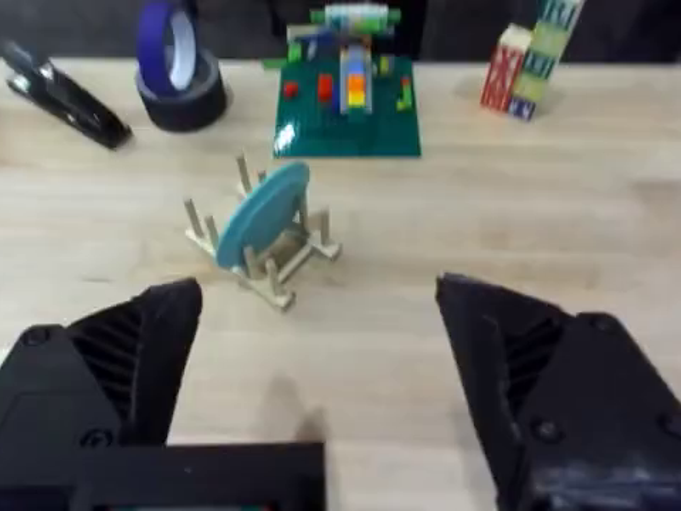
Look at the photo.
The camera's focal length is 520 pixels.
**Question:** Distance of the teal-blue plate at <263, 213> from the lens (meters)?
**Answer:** About 0.405 meters from the camera.

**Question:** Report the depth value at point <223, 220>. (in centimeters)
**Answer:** I'd say 51.6 centimeters.

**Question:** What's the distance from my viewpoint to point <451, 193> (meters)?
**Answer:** It's about 0.535 meters away.

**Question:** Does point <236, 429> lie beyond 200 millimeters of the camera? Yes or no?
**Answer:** yes

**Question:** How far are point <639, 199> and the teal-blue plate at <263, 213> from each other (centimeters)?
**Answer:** About 38.3 centimeters.

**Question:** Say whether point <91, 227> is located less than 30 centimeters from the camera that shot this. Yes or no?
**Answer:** no

